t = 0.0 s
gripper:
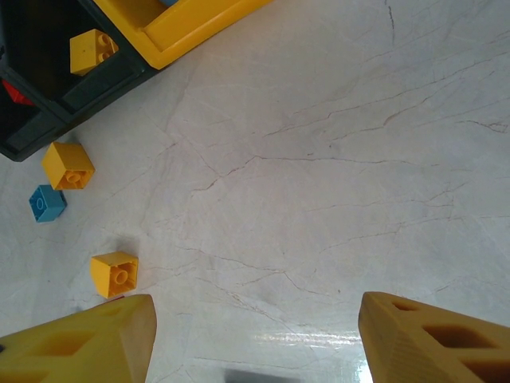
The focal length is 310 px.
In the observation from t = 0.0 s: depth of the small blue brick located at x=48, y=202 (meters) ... 0.348
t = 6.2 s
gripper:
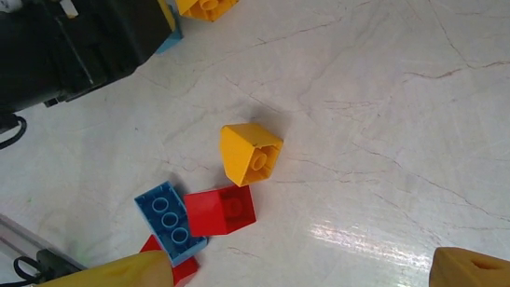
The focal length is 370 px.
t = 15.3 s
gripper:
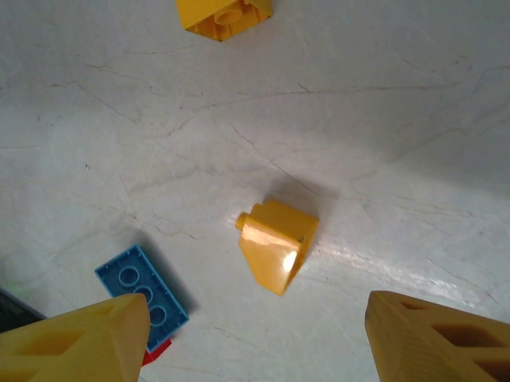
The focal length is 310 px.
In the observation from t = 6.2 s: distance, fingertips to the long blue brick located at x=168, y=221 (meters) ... 0.240
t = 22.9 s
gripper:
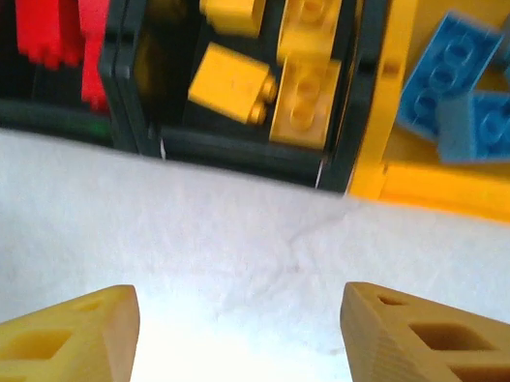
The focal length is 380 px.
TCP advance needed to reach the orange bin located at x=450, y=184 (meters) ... 0.092
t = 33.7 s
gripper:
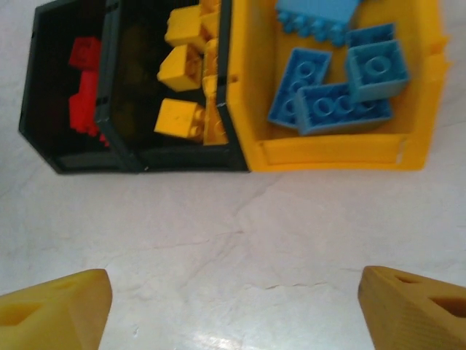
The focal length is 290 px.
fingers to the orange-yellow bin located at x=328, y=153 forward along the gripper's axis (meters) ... 0.119
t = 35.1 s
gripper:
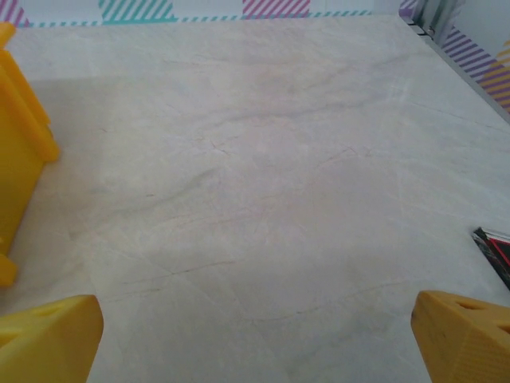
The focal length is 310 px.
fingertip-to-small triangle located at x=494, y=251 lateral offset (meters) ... 0.134 right
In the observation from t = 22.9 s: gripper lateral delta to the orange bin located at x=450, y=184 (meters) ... 0.104 right
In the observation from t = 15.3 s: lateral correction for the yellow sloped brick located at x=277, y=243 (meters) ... 0.010 right
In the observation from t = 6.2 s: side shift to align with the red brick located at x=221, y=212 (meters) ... 0.052 left
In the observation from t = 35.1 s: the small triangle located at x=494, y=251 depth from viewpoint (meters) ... 0.174
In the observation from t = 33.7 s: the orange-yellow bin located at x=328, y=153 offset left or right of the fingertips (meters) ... 0.067 right
